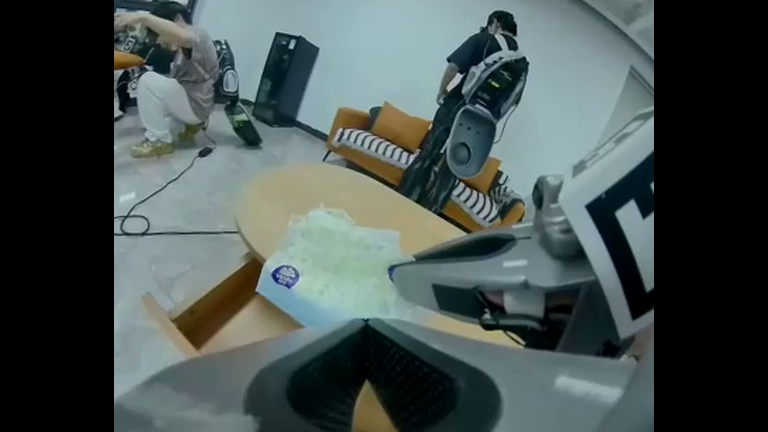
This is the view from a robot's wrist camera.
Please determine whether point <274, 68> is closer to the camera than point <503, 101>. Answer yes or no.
no
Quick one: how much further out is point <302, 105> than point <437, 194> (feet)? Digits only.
2.9
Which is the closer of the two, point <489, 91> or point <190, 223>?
point <190, 223>
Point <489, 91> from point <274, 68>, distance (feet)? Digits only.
7.1
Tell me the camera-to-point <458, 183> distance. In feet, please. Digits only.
5.6
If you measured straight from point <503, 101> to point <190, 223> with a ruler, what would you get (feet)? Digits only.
5.8
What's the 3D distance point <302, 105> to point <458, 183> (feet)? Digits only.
6.8
